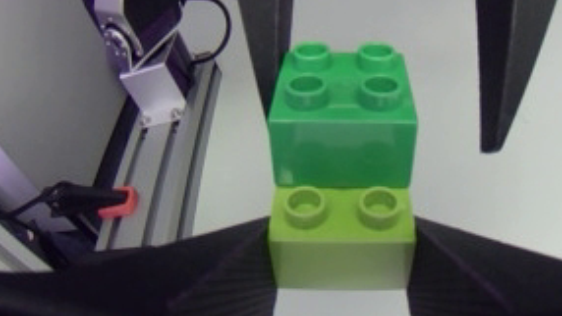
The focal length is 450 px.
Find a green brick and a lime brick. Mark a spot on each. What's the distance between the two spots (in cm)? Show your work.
Green brick: pixel (348, 106), depth: about 10.5 cm
Lime brick: pixel (340, 228), depth: about 9.7 cm
Difference across the image: about 2.7 cm
Depth difference = 10.5 - 9.7 = 0.8 cm
Straight-line distance = sqrt(difference across the image^2 + depth difference^2) = sqrt(2.7^2 + 0.8^2) = 2.8 cm
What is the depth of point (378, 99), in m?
0.101
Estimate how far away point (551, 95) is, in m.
0.403
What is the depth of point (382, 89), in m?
0.109
